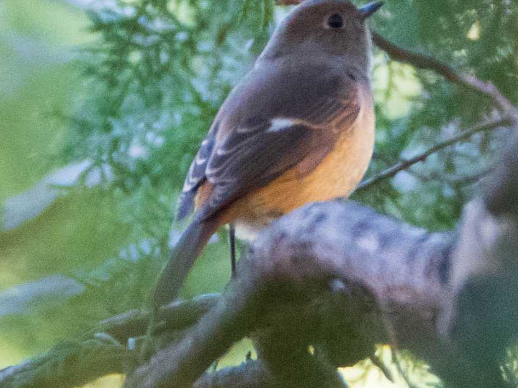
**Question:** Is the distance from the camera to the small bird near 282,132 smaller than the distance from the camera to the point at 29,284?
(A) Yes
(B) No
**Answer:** (B) No

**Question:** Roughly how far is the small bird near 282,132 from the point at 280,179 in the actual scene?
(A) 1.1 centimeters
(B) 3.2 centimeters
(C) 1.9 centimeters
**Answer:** (B) 3.2 centimeters

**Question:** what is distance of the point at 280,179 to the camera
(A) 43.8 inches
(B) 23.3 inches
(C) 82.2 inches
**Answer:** (B) 23.3 inches

